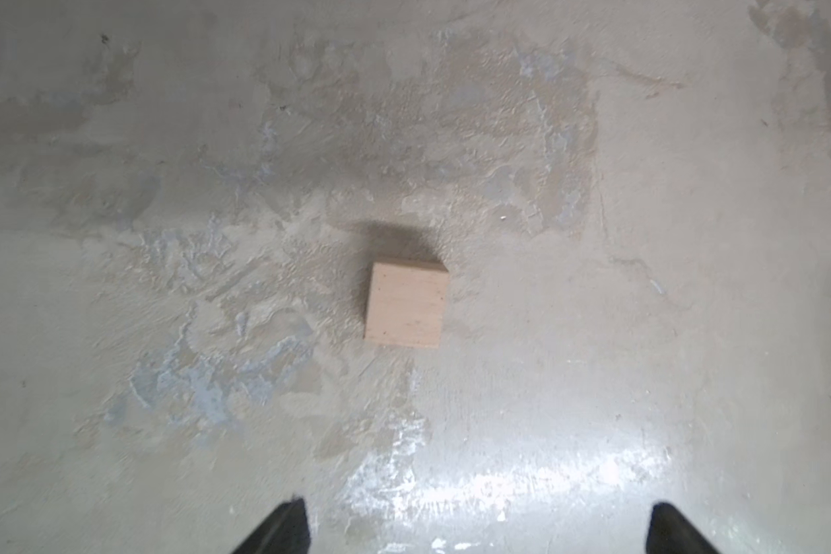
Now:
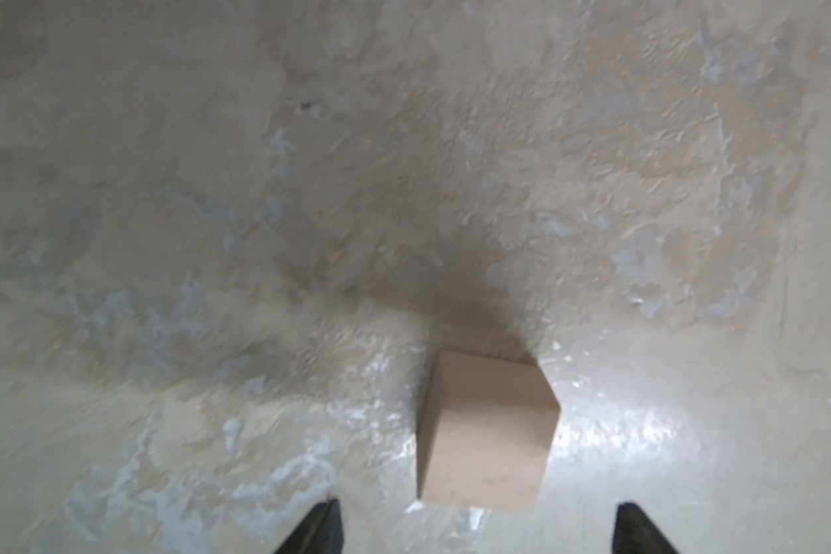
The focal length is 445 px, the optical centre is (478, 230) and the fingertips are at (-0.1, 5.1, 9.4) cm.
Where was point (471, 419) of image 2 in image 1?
[392, 280]
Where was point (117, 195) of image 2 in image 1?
[170, 167]
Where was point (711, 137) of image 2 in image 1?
[533, 110]
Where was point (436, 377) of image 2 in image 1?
[372, 271]
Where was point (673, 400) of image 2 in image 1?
[540, 285]
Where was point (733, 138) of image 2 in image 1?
[548, 110]
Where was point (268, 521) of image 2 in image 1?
[267, 388]
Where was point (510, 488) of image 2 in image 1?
[423, 330]
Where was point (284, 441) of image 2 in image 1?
[276, 327]
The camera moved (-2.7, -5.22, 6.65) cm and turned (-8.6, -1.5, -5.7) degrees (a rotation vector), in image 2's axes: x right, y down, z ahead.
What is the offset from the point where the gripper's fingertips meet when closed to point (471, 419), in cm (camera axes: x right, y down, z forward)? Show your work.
Match in image 1: (392, 280)
Lens distortion: small
Corrected for the turn = (392, 280) rotated by (8.6, 1.5, 5.7) degrees = (403, 205)
Parallax in y = 205 - 419 = -214 px
Pixels from centre = 205 - 230 = -25 px
Depth = (focal length * move down - pixels from centre * move ahead) / parallax = (445 * (-5.22) - (-25) * 6.65) / (-214) = (-2322.9 - (-166.25)) / (-214) = -2156.65 / (-214) = 10.1 cm
Right of the camera ≈ -0.1 cm
Down from the camera ≈ 4.0 cm
From the fingertips = (right, down, depth) - fingertips = (-0.1, 4.0, 10.1) - (-0.1, 5.1, 9.4) = (0.0, -1.1, 0.7) cm
Between the fingers? maybe
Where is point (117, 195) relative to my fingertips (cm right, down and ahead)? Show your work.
Match in image 1: (170, 167)
Lens distortion: small
Corrected for the turn = (170, 167) rotated by (8.6, 1.5, 5.7) degrees = (187, 68)
Parallax in y = 68 - 195 = -127 px
Pixels from centre = 68 - 230 = -162 px
Depth = (focal length * move down - pixels from centre * move ahead) / parallax = (445 * (-5.22) - (-162) * 6.65) / (-127) = (-2322.9 - (-1077.3)) / (-127) = -1245.6 / (-127) = 9.8 cm
Right of the camera = (x - centre x) * depth / focal length = (117 - 478) * 9.8 / 445 = -8.0 cm
Down from the camera = (y - centre y) * depth / focal length = (195 - 230) * 9.8 / 445 = -0.8 cm
From the fingertips = (right, down, depth) - fingertips = (-8.0, -0.8, 9.8) - (-0.1, 5.1, 9.4) = (-7.9, -5.9, 0.4) cm
Between the fingers? no
